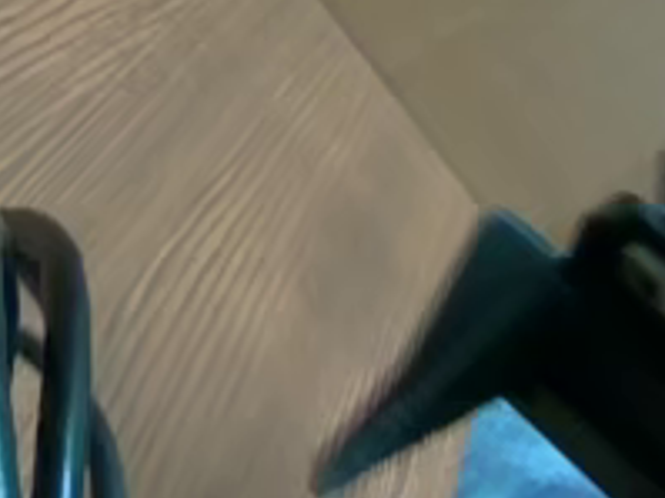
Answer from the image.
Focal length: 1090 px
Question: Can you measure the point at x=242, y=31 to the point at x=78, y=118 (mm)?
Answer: Roughly 234 millimetres

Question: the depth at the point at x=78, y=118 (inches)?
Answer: Roughly 24.0 inches

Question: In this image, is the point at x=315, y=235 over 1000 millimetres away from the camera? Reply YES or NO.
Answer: NO

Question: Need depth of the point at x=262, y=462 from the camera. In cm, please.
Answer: Roughly 60.5 centimetres

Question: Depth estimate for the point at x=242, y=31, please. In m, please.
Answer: Roughly 0.813 metres

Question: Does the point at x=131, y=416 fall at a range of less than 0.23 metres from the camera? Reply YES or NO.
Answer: NO

